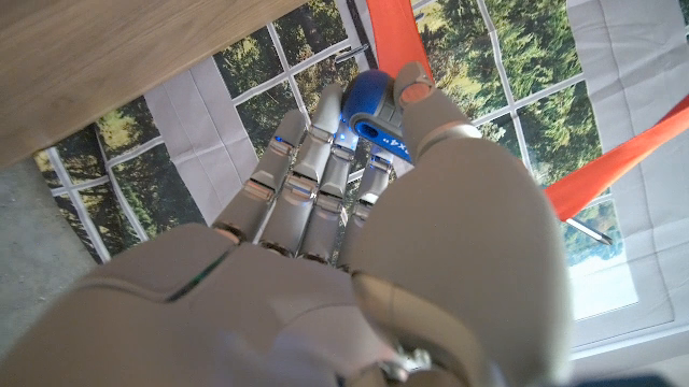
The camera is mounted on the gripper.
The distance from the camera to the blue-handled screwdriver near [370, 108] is 121 mm.
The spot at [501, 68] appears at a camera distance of 396 mm.
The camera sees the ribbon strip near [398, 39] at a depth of 144 mm.
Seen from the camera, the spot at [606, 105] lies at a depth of 393 mm.
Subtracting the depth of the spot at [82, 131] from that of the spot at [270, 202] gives -353 mm.
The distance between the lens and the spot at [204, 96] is 439 mm.
